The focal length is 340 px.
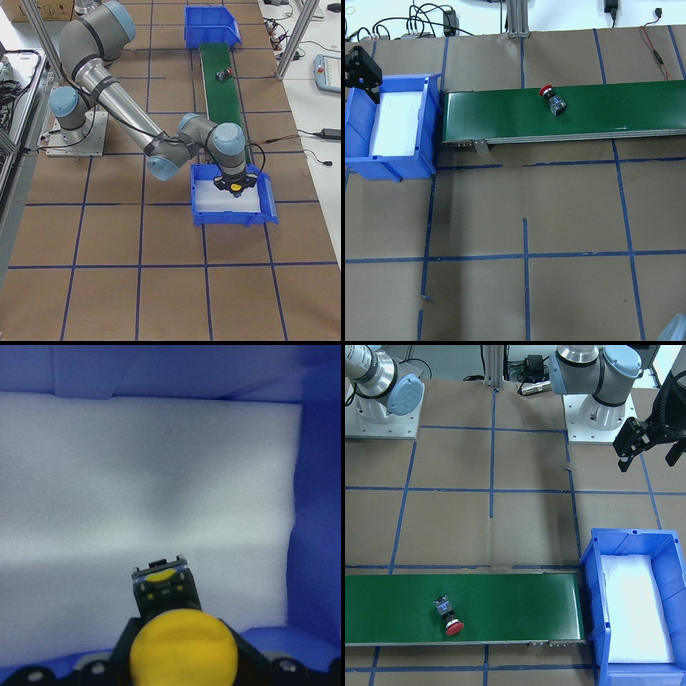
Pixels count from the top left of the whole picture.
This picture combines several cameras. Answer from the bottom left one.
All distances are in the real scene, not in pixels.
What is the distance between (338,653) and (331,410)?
6.63 inches

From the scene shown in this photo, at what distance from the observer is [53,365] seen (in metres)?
0.139

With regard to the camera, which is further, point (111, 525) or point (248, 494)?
point (248, 494)

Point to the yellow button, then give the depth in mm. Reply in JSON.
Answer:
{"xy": [183, 651], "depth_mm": 120}

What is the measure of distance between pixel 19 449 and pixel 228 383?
127mm

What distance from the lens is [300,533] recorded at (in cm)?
25.9

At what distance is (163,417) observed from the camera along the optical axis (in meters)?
0.219

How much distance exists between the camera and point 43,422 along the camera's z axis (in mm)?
199

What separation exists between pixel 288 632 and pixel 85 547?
0.555ft

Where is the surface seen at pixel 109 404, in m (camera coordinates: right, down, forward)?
(-0.038, -0.069, 0.208)

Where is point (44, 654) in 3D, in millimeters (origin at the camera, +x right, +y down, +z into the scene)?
(-85, 94, 222)

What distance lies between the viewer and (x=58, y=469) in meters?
0.206

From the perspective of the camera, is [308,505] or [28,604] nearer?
[28,604]

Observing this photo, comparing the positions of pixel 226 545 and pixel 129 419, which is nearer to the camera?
pixel 129 419

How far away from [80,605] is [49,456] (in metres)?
0.100

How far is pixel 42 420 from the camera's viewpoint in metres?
0.199

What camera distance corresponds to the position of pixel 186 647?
0.394 feet

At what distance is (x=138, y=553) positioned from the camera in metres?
0.230
